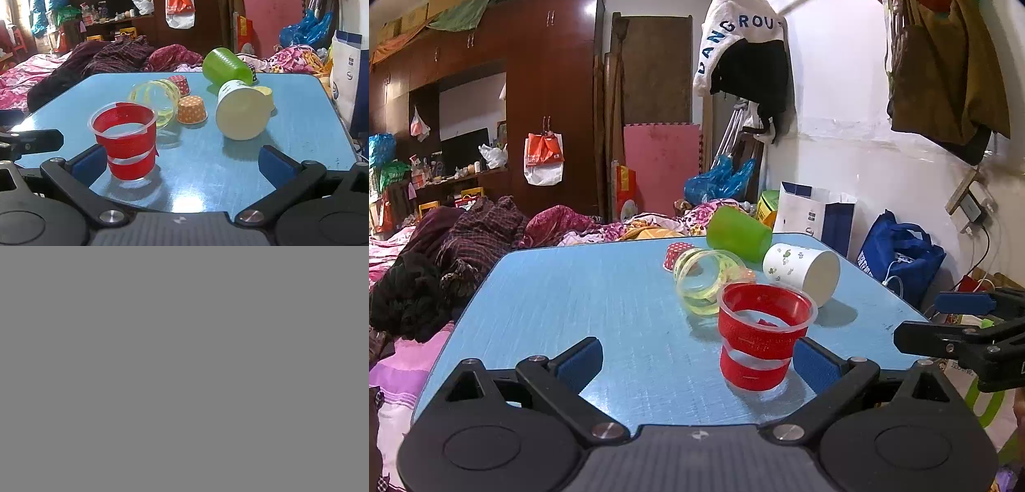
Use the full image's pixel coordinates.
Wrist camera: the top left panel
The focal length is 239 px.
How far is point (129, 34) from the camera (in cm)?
264.6
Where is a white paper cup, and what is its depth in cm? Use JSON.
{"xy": [242, 112], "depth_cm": 27.3}
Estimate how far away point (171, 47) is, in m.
1.346
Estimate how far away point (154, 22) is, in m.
2.603
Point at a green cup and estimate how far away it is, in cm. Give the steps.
Location: (226, 67)
Endpoints: (217, 85), (239, 57)
Size in pixels = √((239 − 217)² + (85 − 57)²) = 36 px
True size ≈ 6.2 cm
Distance = focal length × true size ÷ size in pixels = 239 × 6.2 ÷ 36 = 41.2 cm
